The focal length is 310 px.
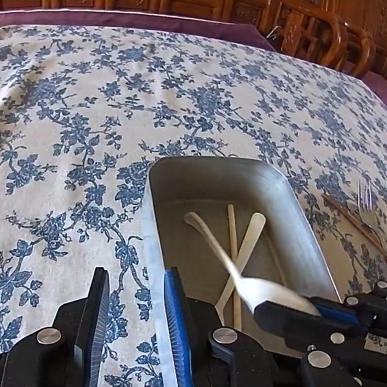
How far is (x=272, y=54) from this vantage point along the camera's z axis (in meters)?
0.67

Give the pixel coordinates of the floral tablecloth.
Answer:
(11, 158)

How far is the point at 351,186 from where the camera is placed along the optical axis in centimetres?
38.3

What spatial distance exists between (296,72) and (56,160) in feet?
1.82

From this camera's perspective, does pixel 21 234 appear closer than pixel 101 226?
Yes

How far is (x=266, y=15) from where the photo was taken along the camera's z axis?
1.16m

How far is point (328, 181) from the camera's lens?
0.37 metres

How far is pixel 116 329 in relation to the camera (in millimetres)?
192

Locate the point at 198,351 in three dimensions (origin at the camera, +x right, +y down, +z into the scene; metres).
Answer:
(0.003, 0.042, 0.077)

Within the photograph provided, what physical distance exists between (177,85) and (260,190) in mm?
236

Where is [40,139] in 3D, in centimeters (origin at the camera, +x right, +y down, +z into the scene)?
(-16.0, -5.9, 29.8)

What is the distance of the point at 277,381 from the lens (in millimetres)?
68

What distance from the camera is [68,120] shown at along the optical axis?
1.076 feet

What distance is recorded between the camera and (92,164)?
0.955 ft

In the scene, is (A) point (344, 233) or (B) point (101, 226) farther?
(A) point (344, 233)

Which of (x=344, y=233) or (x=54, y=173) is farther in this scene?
(x=344, y=233)

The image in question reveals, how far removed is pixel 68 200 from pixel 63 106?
0.15 metres

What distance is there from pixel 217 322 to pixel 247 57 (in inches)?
24.42
